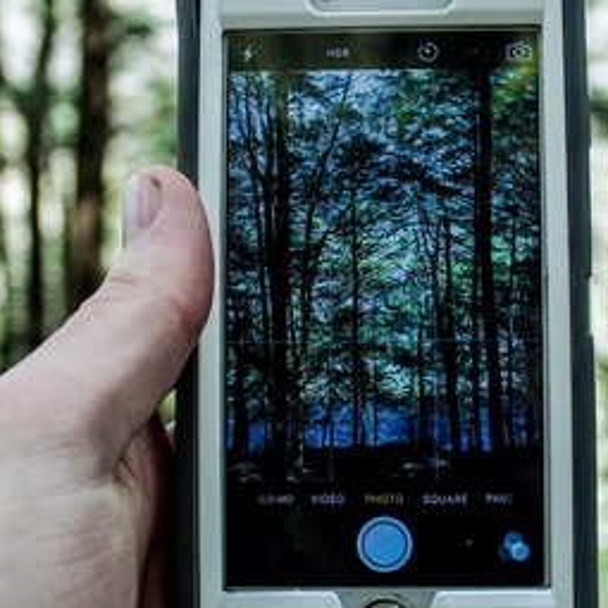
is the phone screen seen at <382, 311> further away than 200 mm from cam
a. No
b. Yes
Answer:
b. Yes
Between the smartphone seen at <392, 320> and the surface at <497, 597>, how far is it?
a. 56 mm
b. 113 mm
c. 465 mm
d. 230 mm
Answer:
a. 56 mm
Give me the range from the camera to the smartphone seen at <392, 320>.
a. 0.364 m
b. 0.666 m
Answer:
a. 0.364 m
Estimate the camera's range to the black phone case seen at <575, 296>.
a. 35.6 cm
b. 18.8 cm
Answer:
a. 35.6 cm
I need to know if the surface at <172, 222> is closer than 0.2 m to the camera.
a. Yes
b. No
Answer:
b. No
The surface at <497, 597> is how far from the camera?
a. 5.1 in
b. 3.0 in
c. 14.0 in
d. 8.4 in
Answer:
c. 14.0 in
